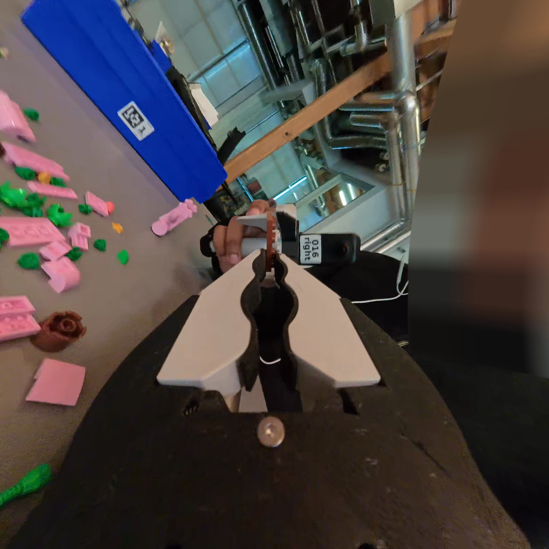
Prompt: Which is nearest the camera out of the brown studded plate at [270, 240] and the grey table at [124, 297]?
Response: the brown studded plate

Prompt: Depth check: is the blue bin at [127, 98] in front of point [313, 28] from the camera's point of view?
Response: yep

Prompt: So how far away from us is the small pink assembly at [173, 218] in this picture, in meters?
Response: roughly 0.260 meters

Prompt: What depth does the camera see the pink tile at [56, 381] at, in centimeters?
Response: roughly 9.5 centimeters

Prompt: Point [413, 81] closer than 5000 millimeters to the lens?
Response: yep

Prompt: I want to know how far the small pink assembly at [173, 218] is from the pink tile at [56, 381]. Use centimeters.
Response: roughly 19.8 centimeters

